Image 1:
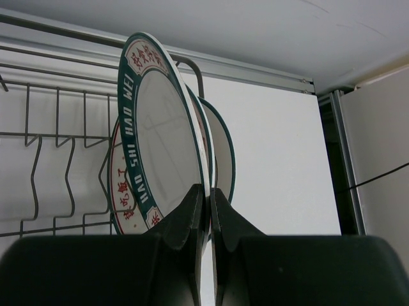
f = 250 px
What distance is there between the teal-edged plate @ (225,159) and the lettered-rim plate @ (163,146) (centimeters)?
6.3 cm.
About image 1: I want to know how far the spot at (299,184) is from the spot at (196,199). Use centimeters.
46.3 cm.
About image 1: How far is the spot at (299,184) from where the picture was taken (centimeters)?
53.2 cm.
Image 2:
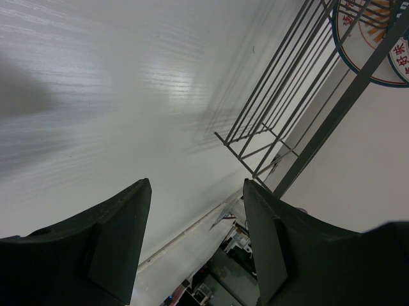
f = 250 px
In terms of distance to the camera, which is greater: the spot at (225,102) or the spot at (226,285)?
The spot at (226,285).
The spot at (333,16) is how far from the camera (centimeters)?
34.1 cm.
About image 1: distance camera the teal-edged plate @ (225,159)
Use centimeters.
24.0 cm.
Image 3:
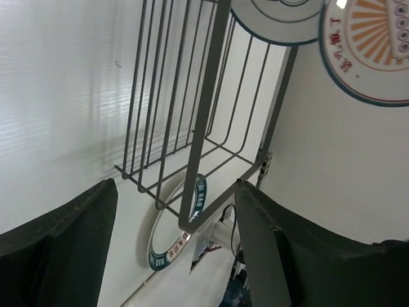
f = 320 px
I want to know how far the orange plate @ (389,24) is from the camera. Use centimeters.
34.6 cm.
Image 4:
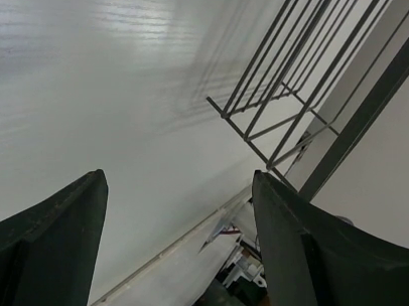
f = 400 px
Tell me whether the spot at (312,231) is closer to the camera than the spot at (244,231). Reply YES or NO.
YES.
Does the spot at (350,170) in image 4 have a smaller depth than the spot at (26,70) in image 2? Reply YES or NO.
NO.
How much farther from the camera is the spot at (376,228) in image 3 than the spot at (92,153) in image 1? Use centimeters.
75.6 cm.
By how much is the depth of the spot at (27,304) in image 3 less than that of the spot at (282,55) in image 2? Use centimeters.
23.7 cm.
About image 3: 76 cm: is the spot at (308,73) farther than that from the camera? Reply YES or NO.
YES.
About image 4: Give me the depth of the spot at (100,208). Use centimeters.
14.0 cm.
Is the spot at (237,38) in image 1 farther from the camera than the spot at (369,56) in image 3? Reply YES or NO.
YES.
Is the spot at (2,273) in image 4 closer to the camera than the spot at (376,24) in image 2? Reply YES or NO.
YES.
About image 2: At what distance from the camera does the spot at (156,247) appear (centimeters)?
43.6 cm.
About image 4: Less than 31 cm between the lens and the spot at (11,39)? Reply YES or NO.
YES.
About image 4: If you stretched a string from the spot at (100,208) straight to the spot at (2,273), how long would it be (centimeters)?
7.0 cm.
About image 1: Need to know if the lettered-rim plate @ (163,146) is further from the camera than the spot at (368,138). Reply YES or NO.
NO.
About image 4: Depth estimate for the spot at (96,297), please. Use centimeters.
43.1 cm.
